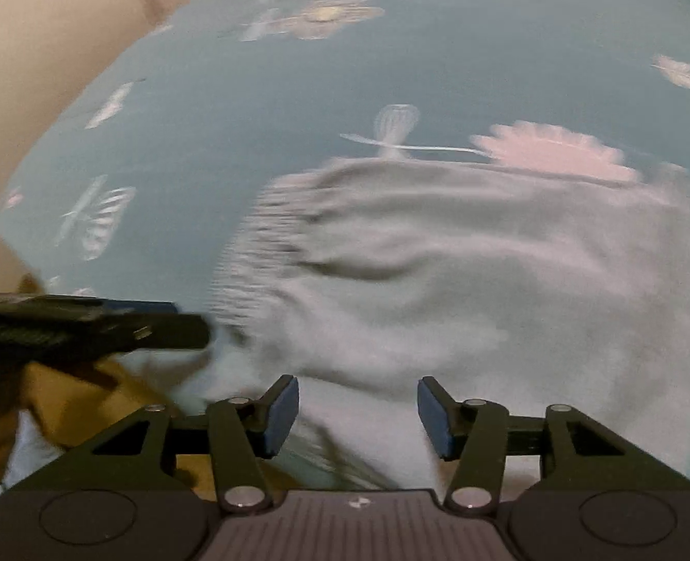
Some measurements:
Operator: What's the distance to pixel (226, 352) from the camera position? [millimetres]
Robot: 251 mm
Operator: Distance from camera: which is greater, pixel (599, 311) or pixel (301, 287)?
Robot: Pixel (301, 287)
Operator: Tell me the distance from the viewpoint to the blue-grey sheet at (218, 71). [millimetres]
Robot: 467 mm
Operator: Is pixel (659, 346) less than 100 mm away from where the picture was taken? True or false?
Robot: False
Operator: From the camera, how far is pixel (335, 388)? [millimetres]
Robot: 205 mm
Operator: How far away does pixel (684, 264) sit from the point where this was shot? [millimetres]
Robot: 172 mm
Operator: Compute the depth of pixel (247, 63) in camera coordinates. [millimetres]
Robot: 450 mm
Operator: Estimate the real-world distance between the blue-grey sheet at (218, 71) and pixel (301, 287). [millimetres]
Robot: 416 mm
